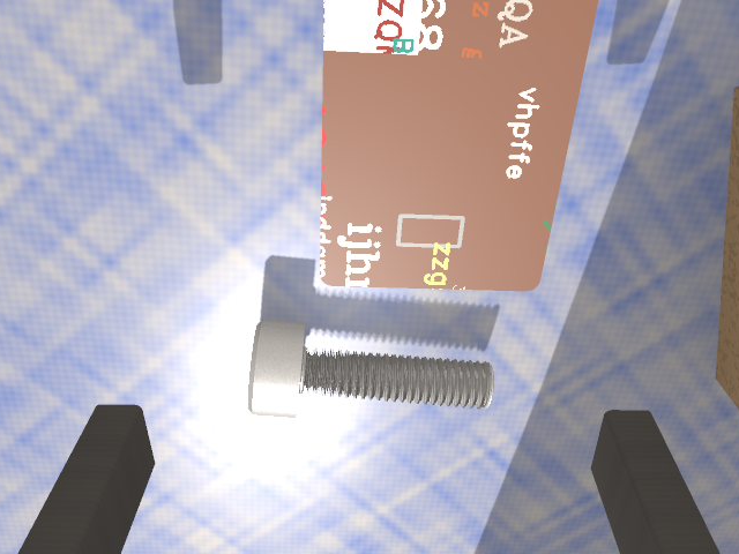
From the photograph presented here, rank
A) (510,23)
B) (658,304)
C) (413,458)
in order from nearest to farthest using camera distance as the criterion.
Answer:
1. (510,23)
2. (658,304)
3. (413,458)

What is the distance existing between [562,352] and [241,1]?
0.378ft

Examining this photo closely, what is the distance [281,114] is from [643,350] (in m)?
0.112

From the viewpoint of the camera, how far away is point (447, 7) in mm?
131

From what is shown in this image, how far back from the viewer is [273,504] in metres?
0.202

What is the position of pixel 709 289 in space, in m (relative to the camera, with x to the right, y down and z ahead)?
(0.086, 0.003, 0.168)

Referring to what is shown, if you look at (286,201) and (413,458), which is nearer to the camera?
(286,201)

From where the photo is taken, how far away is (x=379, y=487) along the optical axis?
20.0 centimetres

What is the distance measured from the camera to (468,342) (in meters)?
0.174

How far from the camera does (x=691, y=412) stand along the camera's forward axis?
0.189m

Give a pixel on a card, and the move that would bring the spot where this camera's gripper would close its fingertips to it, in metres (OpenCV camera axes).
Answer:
(446, 139), offset (0.016, -0.056, 0.035)

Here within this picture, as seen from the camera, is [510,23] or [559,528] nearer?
[510,23]

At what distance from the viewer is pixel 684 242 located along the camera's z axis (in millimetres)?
161

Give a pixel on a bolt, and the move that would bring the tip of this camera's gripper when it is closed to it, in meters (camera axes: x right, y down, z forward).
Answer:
[355,374], offset (-0.004, -0.003, 0.049)

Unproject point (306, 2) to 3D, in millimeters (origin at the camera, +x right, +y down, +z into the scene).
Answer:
(-12, -54, 131)

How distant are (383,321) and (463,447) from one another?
5.0 centimetres

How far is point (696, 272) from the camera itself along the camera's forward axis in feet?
0.542

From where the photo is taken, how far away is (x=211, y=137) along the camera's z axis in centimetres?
14.4

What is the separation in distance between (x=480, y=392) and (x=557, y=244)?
0.132 feet
